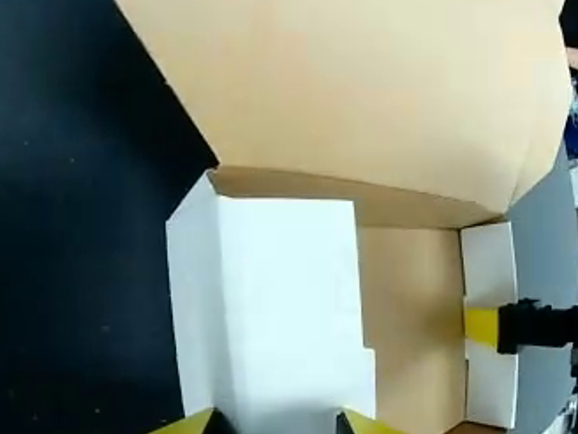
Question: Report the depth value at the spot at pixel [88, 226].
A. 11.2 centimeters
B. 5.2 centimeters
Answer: A. 11.2 centimeters

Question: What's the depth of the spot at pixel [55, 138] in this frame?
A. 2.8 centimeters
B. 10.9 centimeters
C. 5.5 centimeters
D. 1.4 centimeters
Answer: B. 10.9 centimeters

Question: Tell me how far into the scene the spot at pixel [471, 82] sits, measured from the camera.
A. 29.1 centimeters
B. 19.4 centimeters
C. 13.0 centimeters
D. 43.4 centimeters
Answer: C. 13.0 centimeters

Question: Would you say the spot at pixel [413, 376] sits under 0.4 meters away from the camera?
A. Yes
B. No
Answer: A. Yes

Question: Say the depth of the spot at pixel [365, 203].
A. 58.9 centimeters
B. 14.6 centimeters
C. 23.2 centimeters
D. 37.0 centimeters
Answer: B. 14.6 centimeters

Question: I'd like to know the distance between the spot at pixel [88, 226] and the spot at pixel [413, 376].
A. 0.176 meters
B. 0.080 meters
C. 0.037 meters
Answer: A. 0.176 meters

